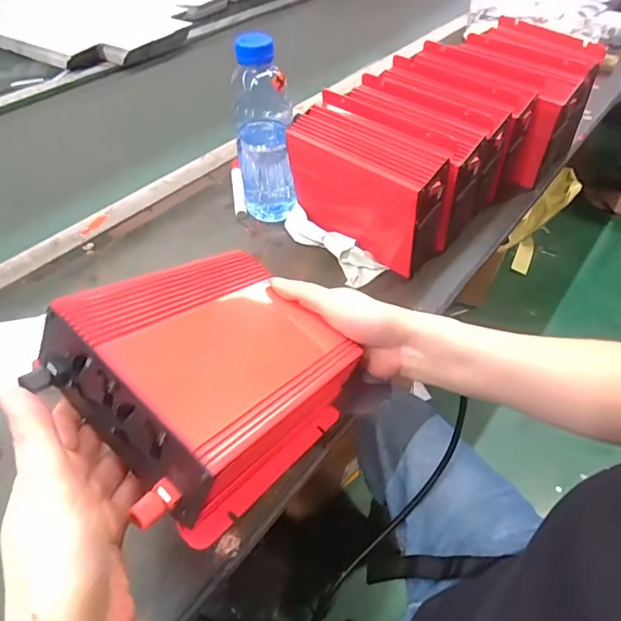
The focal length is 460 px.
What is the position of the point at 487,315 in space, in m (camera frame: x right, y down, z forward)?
(0.555, 0.015, 1.440)

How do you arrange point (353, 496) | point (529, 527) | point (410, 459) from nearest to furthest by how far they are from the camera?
point (529, 527) < point (410, 459) < point (353, 496)

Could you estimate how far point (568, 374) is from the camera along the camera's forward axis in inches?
13.79

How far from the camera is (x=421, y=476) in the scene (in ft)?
1.866

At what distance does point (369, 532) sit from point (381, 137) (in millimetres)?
871

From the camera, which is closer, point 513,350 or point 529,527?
point 513,350

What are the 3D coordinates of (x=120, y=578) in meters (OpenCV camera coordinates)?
(-0.098, 0.138, 0.236)

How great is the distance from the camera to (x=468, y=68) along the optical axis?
0.564m

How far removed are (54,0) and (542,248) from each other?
5.036ft

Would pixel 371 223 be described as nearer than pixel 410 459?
Yes

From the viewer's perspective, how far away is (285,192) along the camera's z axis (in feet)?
1.904

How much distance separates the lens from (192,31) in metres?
0.991

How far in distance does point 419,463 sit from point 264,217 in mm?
371

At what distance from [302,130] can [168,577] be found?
1.393 feet

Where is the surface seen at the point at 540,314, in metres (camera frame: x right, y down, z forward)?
(0.726, 0.013, 1.450)

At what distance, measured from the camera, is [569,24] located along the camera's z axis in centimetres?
99.3

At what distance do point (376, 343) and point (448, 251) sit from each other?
0.853 feet

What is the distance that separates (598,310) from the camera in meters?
1.399

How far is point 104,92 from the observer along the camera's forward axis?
868mm

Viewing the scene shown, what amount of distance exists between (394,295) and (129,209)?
36.6cm

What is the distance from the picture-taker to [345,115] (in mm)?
492

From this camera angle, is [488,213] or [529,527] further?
[488,213]

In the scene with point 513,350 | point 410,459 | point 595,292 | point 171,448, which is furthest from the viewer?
point 595,292
